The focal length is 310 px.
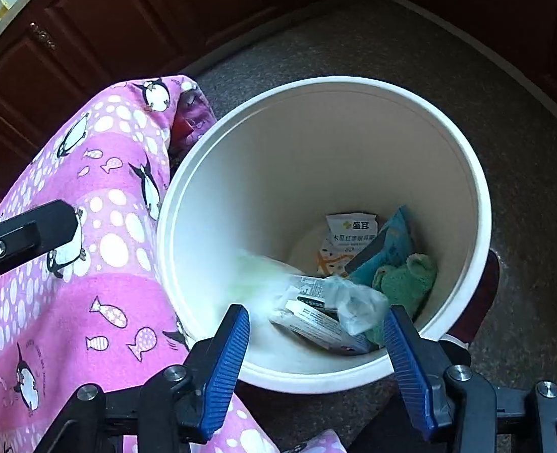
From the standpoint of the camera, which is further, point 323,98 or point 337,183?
point 337,183

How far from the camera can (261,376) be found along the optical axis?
181 millimetres

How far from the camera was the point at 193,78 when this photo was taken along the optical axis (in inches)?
46.40

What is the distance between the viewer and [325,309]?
0.35 metres

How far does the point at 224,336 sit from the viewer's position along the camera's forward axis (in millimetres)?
93

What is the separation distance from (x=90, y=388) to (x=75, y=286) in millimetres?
119

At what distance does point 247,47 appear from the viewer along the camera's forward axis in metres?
1.16

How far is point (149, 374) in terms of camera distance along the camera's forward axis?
5.32 inches

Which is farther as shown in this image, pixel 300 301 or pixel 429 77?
pixel 429 77

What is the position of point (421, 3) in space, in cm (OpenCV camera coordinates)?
(49.9, -83.5, 84.4)

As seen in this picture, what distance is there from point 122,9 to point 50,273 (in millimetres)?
1091

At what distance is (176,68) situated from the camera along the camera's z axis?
110.9 centimetres

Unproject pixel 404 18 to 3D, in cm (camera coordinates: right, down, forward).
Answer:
(46.3, -81.6, 93.9)

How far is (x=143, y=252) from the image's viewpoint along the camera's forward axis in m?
0.20

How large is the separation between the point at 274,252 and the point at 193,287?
0.19 m

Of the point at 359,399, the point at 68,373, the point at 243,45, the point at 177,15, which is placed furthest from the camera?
the point at 243,45

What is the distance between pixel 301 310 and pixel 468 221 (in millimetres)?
218

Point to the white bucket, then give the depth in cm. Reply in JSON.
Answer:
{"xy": [470, 174], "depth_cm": 18.9}

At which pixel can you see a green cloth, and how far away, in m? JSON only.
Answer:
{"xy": [407, 280], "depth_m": 0.307}
